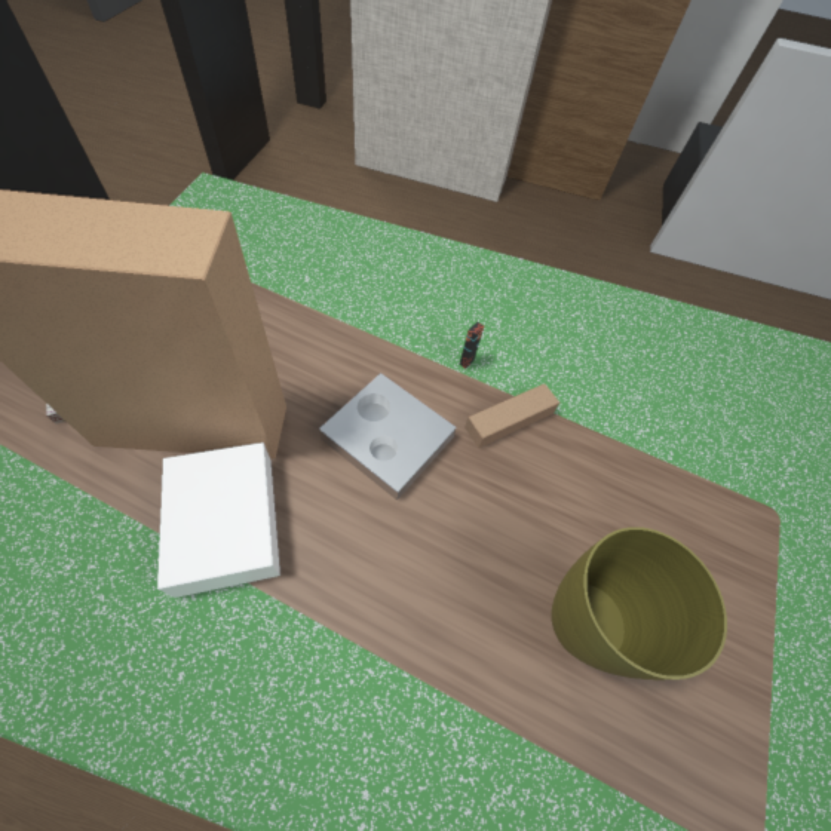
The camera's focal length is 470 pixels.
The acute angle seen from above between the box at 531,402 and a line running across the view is 28°.
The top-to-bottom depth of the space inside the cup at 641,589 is 89 mm.
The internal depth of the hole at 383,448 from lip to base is 15 mm.
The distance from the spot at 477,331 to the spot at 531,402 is 77 mm.
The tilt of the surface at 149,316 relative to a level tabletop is 90°.
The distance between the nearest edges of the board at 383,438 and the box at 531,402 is 13 mm.
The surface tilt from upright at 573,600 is 3°.
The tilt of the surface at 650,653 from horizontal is 80°.
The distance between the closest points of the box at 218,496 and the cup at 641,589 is 183 mm.
